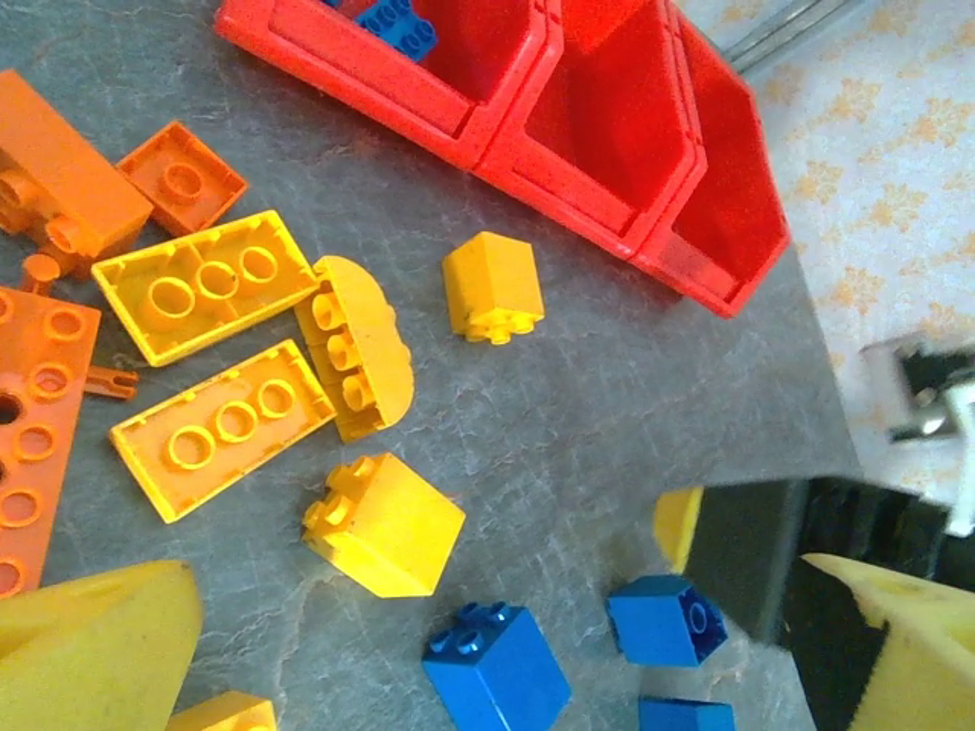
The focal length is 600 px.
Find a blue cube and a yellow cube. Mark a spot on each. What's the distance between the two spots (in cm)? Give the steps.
Blue cube: at (495, 670), depth ≈ 20.3 cm
Yellow cube: at (389, 526), depth ≈ 19.3 cm
Gap in the image plane ≈ 6.3 cm
Depth gap = 20.3 - 19.3 = 1.0 cm
Total distance = √(gap in the image plane² + depth gap²) = √(6.3² + 1.0²) = 6.4 cm
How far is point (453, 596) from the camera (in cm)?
23.8
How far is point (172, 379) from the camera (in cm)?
19.3
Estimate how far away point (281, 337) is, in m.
0.223
